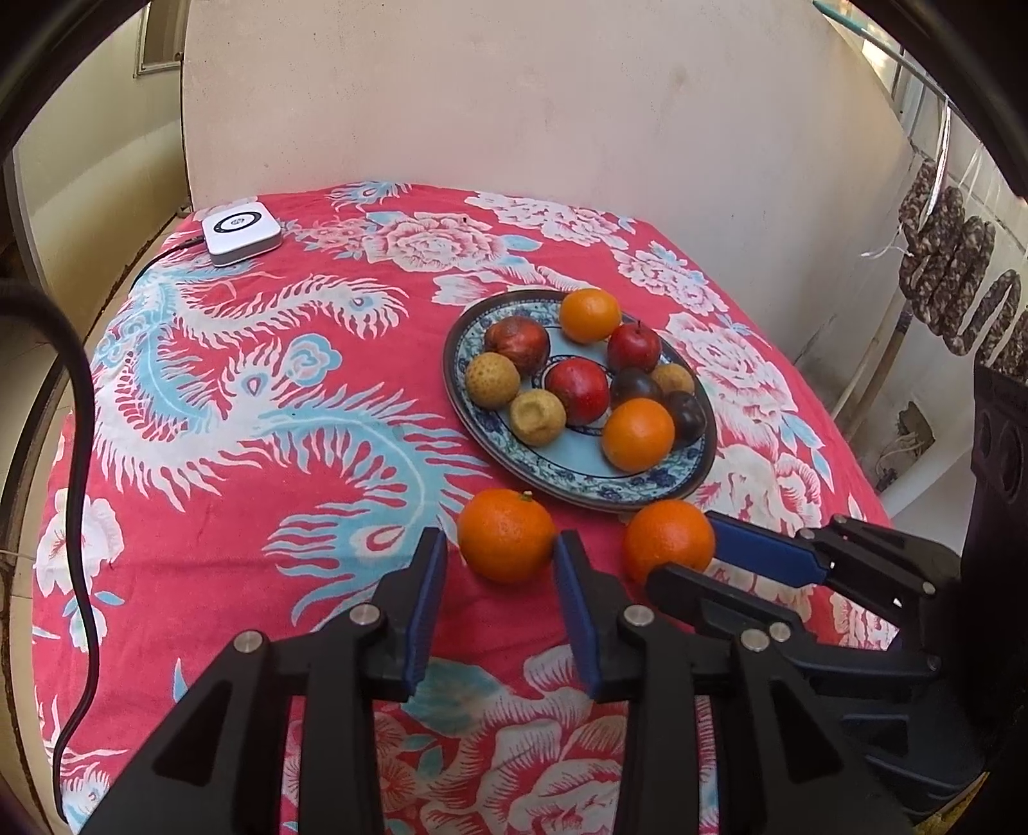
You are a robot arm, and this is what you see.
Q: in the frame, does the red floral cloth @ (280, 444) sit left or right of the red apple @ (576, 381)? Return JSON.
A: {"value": "left"}
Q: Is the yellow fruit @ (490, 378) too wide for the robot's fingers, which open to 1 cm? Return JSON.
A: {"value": true}
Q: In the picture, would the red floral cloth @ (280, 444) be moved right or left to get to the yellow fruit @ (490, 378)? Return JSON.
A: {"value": "right"}
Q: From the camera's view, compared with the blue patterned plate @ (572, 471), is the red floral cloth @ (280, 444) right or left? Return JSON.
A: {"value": "left"}
